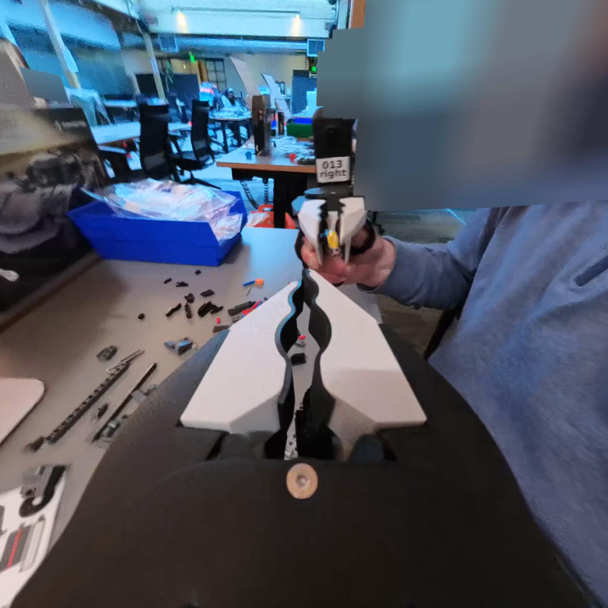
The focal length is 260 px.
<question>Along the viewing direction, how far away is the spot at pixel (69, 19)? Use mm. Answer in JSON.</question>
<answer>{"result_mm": 4408}</answer>
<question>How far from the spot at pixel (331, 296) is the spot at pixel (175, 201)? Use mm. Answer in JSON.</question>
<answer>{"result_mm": 553}</answer>
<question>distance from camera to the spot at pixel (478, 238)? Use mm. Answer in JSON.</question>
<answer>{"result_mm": 391}</answer>
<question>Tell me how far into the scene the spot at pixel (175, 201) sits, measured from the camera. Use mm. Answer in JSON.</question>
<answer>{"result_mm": 537}</answer>
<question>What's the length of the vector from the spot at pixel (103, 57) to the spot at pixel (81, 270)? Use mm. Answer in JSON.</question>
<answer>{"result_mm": 7076}</answer>
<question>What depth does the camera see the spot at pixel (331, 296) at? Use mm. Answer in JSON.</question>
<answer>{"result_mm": 112}</answer>
